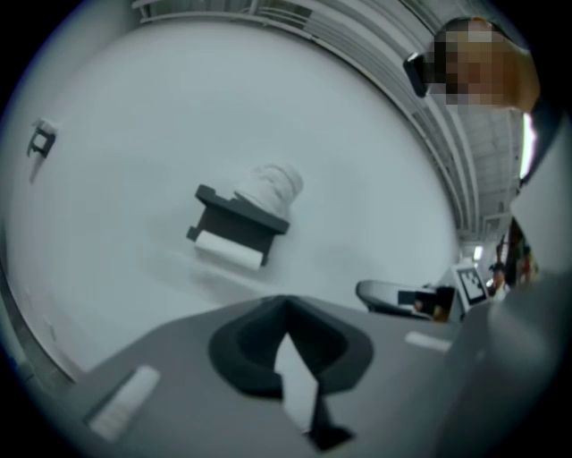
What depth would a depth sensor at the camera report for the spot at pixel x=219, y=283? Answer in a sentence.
The distance from the camera to the spot at pixel x=219, y=283 is 262 millimeters.

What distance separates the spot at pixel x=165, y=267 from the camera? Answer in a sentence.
Seen from the camera, the spot at pixel x=165, y=267 lies at a depth of 223 millimeters.

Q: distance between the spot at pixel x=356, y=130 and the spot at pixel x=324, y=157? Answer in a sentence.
The direct distance between the spot at pixel x=356, y=130 and the spot at pixel x=324, y=157 works out to 289 millimeters.

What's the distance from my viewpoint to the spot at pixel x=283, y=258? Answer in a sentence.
Looking through the camera, the spot at pixel x=283, y=258 is about 319 millimeters away.

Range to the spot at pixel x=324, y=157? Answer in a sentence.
The z-distance from the camera to the spot at pixel x=324, y=157 is 392 millimeters.

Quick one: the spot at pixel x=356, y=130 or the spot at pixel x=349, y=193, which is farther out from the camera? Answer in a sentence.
Between the spot at pixel x=356, y=130 and the spot at pixel x=349, y=193, the one that lies farther from the camera is the spot at pixel x=356, y=130.

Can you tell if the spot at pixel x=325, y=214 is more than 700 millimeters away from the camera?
No

